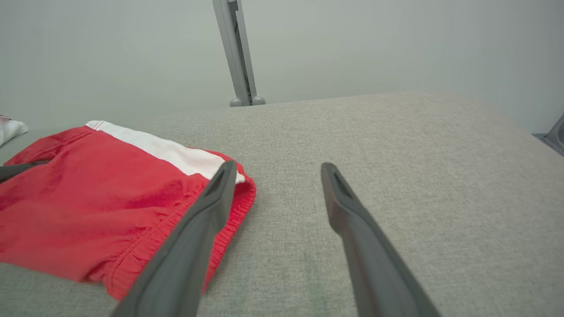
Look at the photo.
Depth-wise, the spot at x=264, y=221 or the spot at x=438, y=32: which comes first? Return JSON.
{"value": "spot at x=264, y=221"}
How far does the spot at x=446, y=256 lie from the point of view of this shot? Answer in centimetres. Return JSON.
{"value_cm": 15.3}
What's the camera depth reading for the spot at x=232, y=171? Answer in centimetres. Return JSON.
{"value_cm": 9.8}
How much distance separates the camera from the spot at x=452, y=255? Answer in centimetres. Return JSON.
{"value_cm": 15.3}
